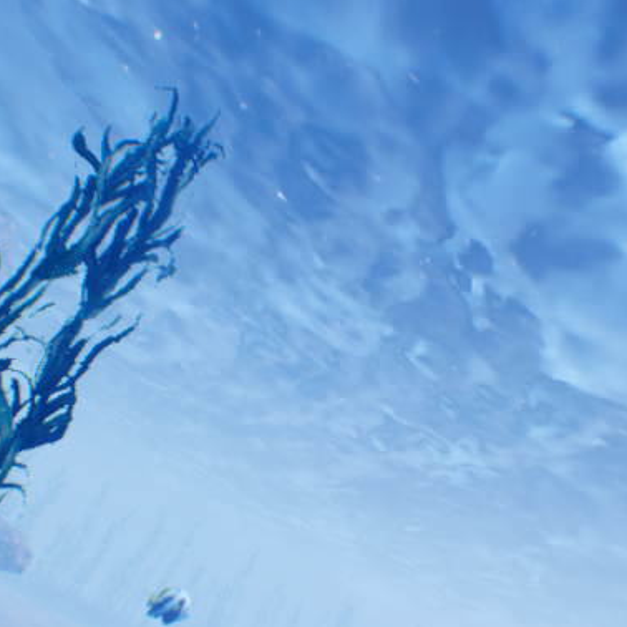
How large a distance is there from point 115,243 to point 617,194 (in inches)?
365

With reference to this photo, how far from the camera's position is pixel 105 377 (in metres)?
33.6

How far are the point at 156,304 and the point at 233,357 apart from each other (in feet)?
12.8

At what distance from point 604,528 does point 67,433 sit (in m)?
52.3

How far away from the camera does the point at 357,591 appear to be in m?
62.8

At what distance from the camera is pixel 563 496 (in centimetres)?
2078

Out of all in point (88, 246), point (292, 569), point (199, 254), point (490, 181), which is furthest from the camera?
point (292, 569)

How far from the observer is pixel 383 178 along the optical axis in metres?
12.4

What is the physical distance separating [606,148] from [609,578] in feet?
81.1

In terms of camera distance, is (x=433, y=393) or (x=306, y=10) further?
(x=433, y=393)

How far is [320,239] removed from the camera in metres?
14.9

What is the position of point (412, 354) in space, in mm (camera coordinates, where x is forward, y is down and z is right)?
(17342, 1412, 3239)

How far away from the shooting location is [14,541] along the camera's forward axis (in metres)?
16.9

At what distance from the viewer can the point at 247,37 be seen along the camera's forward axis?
36.6ft

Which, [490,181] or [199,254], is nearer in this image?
[490,181]

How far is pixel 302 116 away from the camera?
12045 mm

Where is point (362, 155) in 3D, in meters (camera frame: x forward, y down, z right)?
(12.15, -3.41, 1.08)

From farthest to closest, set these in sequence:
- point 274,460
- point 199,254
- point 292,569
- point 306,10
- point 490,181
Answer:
point 292,569, point 274,460, point 199,254, point 490,181, point 306,10

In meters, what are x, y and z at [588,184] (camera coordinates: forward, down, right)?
(10.48, -2.39, 5.25)

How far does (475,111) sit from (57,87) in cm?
1077

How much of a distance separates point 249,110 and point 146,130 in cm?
347

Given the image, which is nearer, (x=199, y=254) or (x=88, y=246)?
(x=88, y=246)

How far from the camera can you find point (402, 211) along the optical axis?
1290 centimetres
